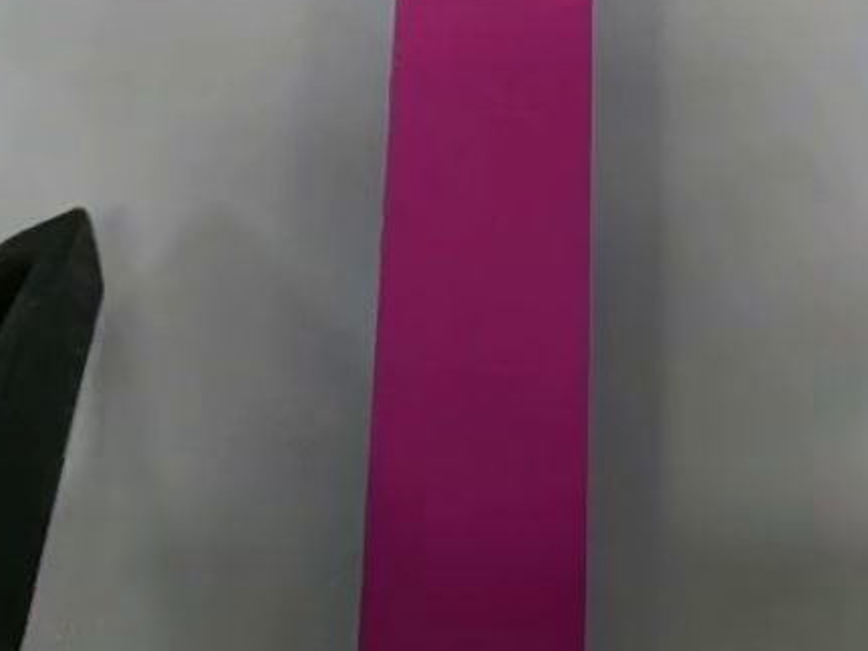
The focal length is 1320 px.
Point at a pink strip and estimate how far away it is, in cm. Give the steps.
Pixel: (476, 498)
Endpoints: (381, 277), (588, 288)
Apparent span = √((588 − 381)² + (288 − 277)²) = 207 px
True span ≈ 1.9 cm
Distance from the camera = focal length × true span ÷ apparent span = 1320 × 1.9 ÷ 207 = 12.1 cm
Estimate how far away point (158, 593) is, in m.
0.127
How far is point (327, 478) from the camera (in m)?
0.131
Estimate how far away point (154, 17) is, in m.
0.144
